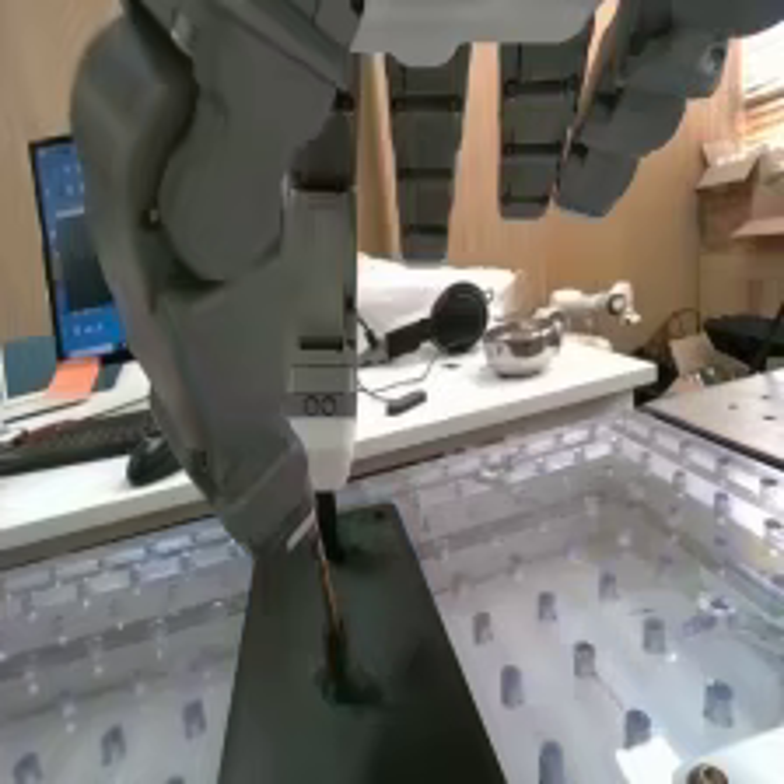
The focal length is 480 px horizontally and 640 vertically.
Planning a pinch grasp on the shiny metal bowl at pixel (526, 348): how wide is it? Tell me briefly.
Looks like 4.3 in.

